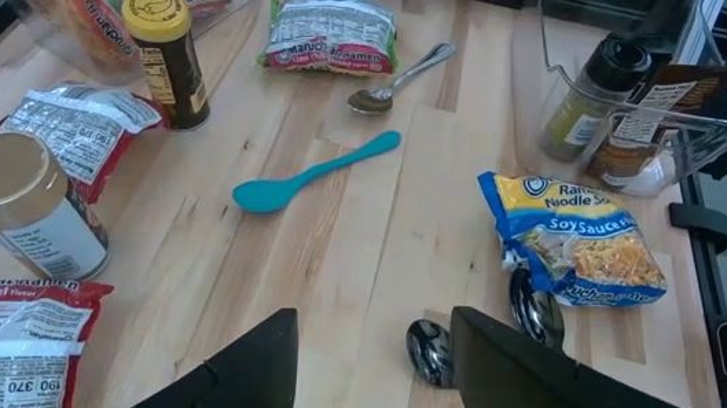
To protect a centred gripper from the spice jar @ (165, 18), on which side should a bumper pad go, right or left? left
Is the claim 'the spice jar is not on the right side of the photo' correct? yes
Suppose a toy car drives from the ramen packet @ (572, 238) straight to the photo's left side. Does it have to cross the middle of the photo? yes
